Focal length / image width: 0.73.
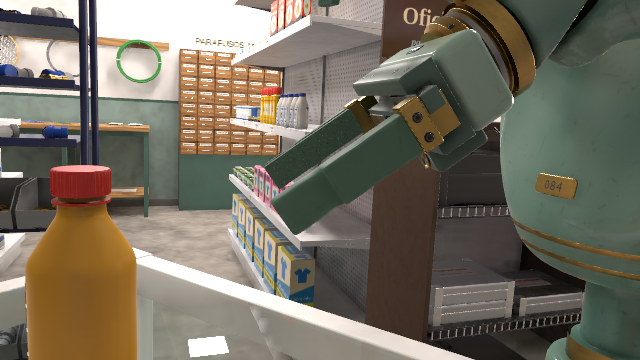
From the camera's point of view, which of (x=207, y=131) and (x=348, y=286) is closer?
(x=348, y=286)

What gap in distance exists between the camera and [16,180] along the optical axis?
4.493 feet

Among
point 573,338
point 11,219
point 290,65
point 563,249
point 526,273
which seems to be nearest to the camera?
point 563,249

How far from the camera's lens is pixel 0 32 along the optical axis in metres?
1.334

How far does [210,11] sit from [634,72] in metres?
5.246

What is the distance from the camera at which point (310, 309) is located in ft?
1.713

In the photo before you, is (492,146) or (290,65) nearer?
(492,146)

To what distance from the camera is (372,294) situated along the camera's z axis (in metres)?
1.704

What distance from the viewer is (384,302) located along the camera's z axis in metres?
1.615

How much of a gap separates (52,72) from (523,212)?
4.094ft

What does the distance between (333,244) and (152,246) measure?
90.41 inches

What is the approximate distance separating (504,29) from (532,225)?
0.410 metres

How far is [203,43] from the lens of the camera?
5.230m

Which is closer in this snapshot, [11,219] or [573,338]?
[573,338]

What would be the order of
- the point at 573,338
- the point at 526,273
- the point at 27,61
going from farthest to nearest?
the point at 27,61, the point at 526,273, the point at 573,338

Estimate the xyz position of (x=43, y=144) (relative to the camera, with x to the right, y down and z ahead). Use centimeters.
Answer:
(-70.1, -9.0, 119.9)

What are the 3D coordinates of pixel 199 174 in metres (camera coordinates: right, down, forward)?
(-1.312, -0.060, 5.154)

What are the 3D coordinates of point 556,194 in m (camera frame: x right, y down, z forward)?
(0.281, 0.017, 0.561)

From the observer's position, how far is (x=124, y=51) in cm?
498.6

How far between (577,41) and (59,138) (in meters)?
1.277

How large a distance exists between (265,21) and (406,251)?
14.845 feet

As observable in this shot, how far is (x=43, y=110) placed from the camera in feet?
15.819

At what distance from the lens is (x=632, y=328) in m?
0.597
